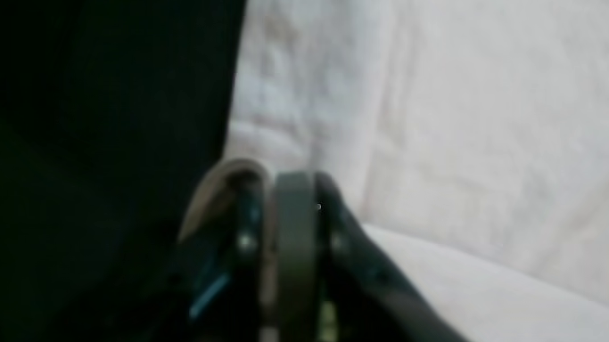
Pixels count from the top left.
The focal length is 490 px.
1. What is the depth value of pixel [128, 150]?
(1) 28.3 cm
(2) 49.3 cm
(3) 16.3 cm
(3)
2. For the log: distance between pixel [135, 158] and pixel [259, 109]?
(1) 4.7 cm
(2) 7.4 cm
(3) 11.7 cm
(1)
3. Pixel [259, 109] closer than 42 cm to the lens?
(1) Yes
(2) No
(1)
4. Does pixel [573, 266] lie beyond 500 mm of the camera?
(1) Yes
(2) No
(2)
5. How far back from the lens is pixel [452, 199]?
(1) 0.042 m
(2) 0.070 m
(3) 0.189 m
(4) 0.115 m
(3)
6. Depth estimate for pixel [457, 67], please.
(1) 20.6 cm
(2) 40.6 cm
(1)
